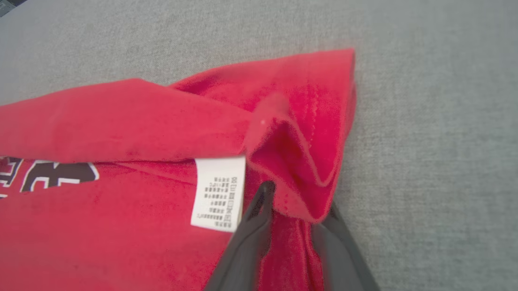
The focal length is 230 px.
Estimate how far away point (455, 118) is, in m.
0.087
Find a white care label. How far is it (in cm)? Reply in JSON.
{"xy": [218, 194], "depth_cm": 9.8}
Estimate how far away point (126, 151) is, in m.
0.111
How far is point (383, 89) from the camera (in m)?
0.098
